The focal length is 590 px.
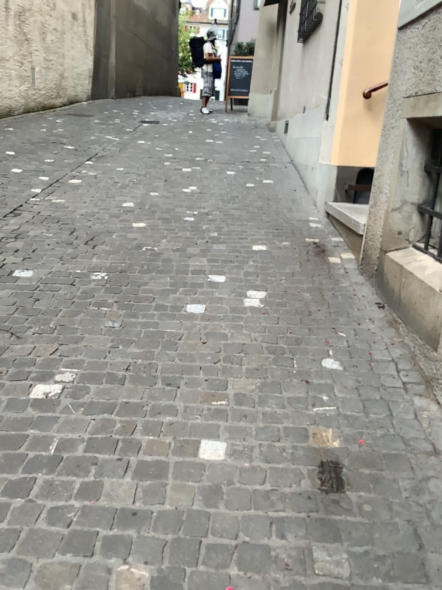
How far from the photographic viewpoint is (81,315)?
9.66 feet

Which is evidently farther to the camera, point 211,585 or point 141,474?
point 141,474

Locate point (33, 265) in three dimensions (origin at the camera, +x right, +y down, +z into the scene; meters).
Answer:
(-1.15, -0.18, 3.62)

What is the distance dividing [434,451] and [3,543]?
1391mm

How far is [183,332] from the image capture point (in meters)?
2.81

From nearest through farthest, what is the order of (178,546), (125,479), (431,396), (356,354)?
(178,546), (125,479), (431,396), (356,354)

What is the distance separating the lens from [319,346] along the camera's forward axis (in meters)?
2.72

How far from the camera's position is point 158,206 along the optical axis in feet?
16.4

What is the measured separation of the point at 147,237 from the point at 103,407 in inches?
86.1

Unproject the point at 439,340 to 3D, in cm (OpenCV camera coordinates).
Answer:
(87, 18, 232)

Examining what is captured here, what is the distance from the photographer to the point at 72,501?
1.71 metres

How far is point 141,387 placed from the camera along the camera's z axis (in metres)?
2.33

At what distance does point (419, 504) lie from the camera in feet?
5.76

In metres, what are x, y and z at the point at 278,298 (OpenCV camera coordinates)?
(0.32, 0.02, 3.24)

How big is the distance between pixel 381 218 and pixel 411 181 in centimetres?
42

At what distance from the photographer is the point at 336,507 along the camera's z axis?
1731mm

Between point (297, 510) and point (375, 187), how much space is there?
2.27m

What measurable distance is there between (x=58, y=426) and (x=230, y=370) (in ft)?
2.49

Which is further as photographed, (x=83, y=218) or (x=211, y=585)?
(x=83, y=218)

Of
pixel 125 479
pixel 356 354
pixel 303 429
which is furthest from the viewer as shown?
pixel 356 354

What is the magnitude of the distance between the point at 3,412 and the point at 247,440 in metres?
0.90

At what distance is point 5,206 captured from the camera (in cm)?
493

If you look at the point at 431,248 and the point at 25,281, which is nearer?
the point at 431,248
